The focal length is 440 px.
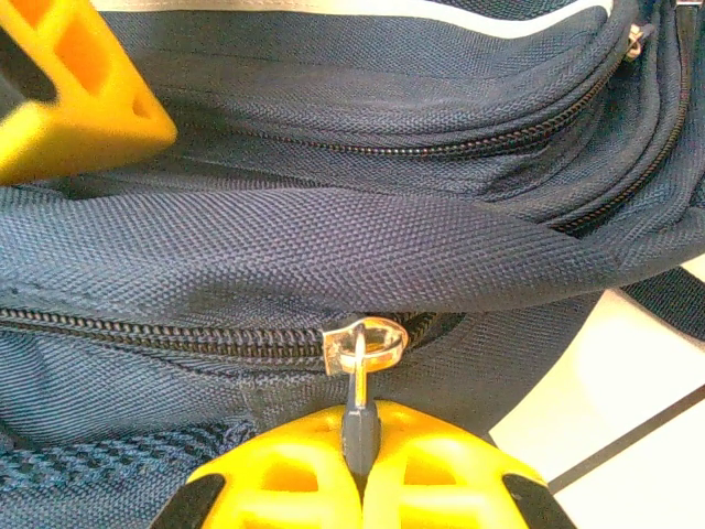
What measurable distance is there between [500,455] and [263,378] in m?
0.043

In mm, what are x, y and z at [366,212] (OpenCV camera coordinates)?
(2, -10, 74)

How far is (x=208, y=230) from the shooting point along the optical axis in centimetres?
7.3

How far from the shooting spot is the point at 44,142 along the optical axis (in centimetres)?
6.7

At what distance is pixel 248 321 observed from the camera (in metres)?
0.077

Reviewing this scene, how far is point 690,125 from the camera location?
109mm

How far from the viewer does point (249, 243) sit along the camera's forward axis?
2.84 inches

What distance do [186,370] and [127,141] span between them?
0.148 ft

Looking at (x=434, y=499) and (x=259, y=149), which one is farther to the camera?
(x=259, y=149)

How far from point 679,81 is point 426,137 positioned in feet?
0.229

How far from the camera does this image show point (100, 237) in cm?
7.3

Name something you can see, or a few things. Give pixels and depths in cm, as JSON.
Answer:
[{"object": "zipper slider", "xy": [364, 344], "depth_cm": 7.3}]

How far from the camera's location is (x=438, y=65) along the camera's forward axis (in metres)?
0.118

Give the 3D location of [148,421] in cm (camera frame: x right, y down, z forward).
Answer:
(-4.3, 3.2, 9.0)

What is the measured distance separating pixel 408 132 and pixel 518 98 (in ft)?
0.084

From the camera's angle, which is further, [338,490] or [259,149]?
[259,149]

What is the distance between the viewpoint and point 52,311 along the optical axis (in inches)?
2.95

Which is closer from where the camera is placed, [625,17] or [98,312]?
[98,312]
